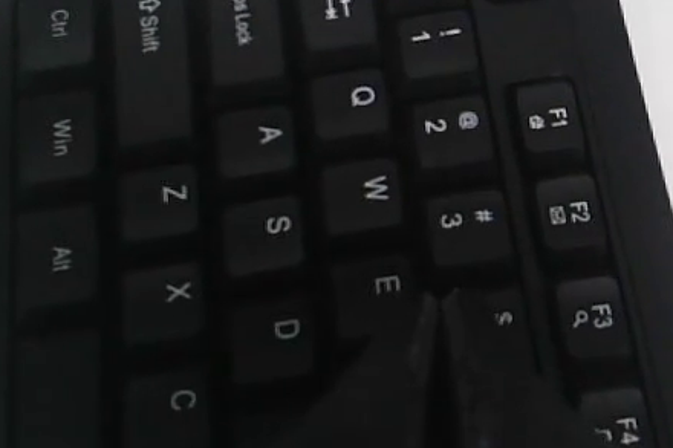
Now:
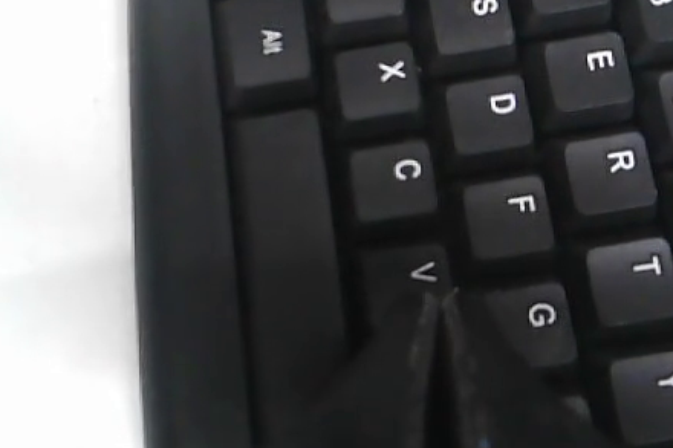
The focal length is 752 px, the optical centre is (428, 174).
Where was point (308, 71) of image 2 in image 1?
[94, 291]
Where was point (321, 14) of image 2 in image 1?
[115, 230]
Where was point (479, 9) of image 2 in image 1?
[272, 228]
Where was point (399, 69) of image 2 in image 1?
[186, 290]
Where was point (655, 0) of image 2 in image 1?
[444, 223]
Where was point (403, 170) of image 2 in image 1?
[178, 400]
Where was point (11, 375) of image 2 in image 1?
out of view
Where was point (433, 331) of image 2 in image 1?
on the gripper
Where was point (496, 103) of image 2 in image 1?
[280, 328]
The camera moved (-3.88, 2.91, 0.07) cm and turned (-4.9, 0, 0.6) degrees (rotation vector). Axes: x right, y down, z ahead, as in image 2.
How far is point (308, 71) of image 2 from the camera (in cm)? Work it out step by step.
Same point in image 1: (94, 291)
Lens distortion: small
Without the rotation = (94, 291) rotated by (4.9, 0, -0.6) degrees = (98, 229)
Disparity in x = 98 - 308 = -210 px
Pixels from centre = 98 - 428 = -330 px
Depth = (focal length × move right - pixels from centre × move ahead) / disparity = (752 × (-3.88) - (-330) × 0.07) / (-210) = (-2917.76 - (-23.1)) / (-210) = -2894.66 / (-210) = 13.8 cm
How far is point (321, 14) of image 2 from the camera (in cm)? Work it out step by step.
Same point in image 1: (115, 230)
Lens distortion: small
Without the rotation = (115, 230) rotated by (4.9, 0, -0.6) degrees = (116, 169)
Disparity in x = 116 - 321 = -205 px
Pixels from centre = 116 - 428 = -312 px
Depth = (focal length × move right - pixels from centre × move ahead) / disparity = (752 × (-3.88) - (-312) × 0.07) / (-205) = (-2917.76 - (-21.84)) / (-205) = -2895.92 / (-205) = 14.1 cm
